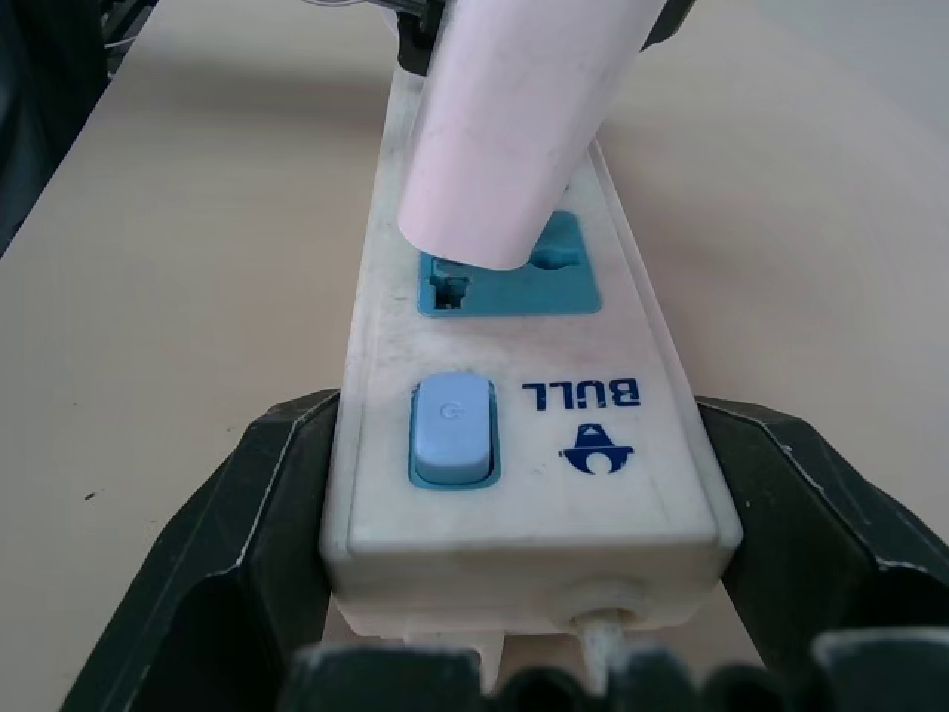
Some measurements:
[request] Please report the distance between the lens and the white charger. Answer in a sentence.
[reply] The depth is 3.1 in.
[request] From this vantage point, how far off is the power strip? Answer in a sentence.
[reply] The depth is 3.2 in.
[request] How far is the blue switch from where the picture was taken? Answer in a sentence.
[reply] It's 3.2 in away.
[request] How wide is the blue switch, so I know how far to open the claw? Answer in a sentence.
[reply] My estimate is 0.5 in.
